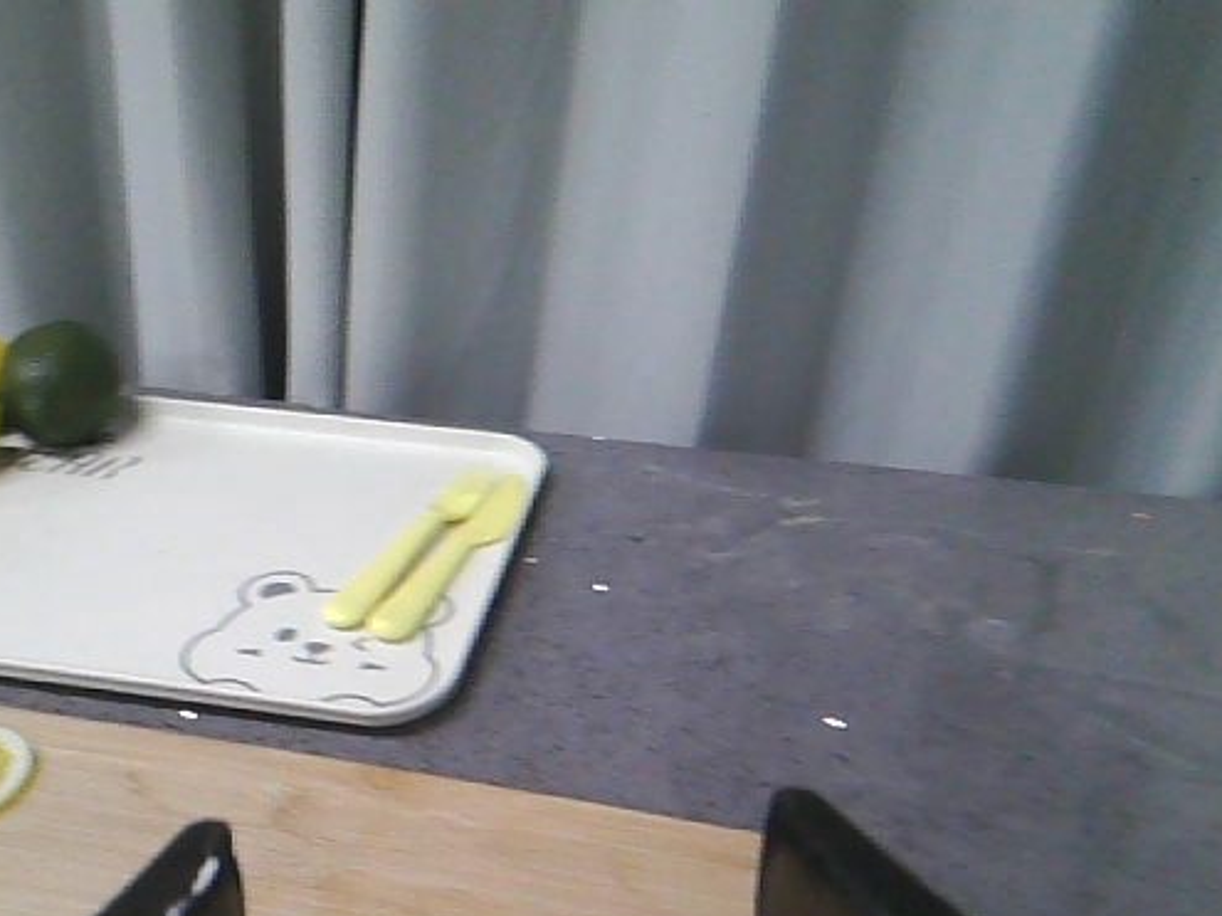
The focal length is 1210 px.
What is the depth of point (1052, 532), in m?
0.644
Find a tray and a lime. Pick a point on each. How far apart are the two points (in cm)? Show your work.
Tray: pixel (161, 561), depth ≈ 59.8 cm
Lime: pixel (62, 371), depth ≈ 66.8 cm
Gap in the image plane ≈ 12.7 cm
Depth gap = 66.8 − 59.8 = 7.0 cm
Straight-line distance = √(gap in the image plane² + depth gap²) = √(12.7² + 7.0²) = 14.5 cm
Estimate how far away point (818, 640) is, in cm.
55.6
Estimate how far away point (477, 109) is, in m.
0.676
